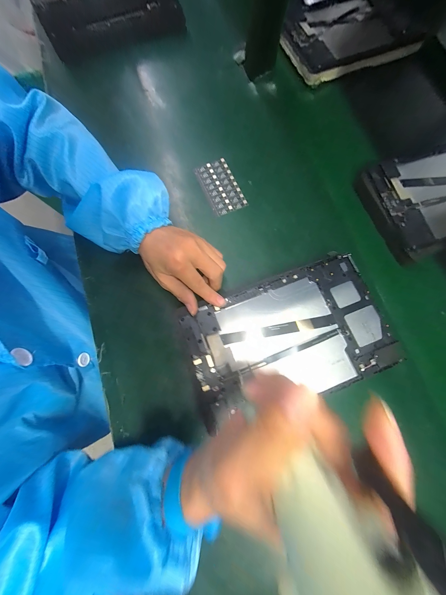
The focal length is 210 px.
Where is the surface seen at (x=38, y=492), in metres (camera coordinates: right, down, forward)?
(-0.169, 0.179, 0.193)

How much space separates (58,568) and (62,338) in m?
0.212

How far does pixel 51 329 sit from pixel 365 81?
2.316ft

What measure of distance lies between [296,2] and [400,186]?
42.8 centimetres

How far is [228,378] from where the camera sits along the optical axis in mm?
245

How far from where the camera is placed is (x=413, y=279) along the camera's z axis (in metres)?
0.298

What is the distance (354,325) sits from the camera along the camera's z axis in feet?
0.862

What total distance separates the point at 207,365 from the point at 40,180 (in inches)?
12.17

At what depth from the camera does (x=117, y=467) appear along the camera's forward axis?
210mm

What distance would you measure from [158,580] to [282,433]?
0.130 meters

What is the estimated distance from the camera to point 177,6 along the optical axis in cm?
39.4

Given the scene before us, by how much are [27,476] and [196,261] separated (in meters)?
0.269

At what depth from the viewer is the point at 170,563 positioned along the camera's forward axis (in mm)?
132

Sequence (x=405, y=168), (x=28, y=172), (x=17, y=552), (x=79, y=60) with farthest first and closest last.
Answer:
(x=79, y=60) → (x=405, y=168) → (x=28, y=172) → (x=17, y=552)

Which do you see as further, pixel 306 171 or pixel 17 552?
pixel 306 171

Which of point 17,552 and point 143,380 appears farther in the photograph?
point 143,380

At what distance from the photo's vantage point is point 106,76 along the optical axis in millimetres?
410

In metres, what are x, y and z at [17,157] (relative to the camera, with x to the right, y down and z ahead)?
(-0.234, -0.159, 0.240)

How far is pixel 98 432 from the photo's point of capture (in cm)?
34.8

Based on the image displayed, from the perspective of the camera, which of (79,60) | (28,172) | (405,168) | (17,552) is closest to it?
(17,552)

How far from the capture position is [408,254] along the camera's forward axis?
297mm

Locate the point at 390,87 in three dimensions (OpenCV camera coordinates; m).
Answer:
(0.346, -0.432, 0.434)

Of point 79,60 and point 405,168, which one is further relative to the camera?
point 79,60
